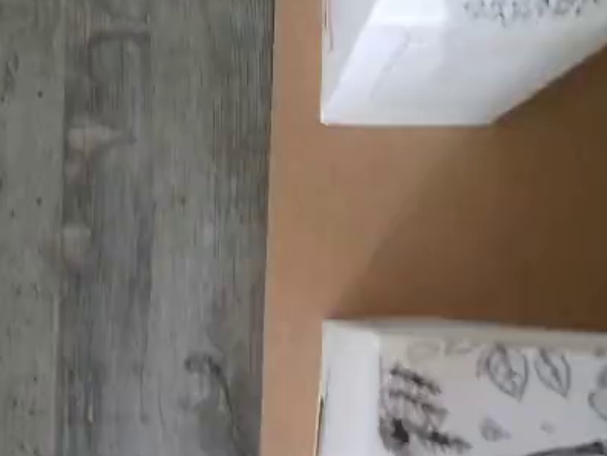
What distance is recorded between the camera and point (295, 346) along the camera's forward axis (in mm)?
349

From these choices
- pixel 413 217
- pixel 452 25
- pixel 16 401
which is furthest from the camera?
pixel 16 401

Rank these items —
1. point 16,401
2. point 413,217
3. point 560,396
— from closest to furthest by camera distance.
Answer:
point 560,396 < point 413,217 < point 16,401

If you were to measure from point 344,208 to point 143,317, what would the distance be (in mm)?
118

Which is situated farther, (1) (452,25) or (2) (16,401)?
(2) (16,401)

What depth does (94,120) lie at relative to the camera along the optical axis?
0.420m

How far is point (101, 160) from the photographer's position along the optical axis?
41.9cm

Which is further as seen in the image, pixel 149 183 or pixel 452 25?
pixel 149 183

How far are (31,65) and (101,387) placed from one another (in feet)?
0.490

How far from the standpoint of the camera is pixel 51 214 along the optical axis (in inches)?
16.36

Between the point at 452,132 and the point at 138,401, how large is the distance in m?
0.183

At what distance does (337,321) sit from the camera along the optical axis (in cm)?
33.3

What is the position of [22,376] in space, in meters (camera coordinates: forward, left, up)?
(0.410, 0.125, -0.066)

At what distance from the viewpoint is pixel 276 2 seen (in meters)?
0.361

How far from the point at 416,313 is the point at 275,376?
59mm

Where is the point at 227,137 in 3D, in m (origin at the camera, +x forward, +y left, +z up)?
(0.424, 0.035, 0.042)

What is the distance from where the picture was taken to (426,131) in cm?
35.6

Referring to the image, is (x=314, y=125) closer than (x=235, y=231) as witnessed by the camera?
Yes

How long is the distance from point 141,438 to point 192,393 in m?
0.030

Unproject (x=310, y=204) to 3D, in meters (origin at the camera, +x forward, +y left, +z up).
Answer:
(0.354, -0.003, 0.009)

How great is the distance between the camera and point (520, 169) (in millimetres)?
355

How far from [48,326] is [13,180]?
6.8 centimetres

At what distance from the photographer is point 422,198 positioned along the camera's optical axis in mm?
354
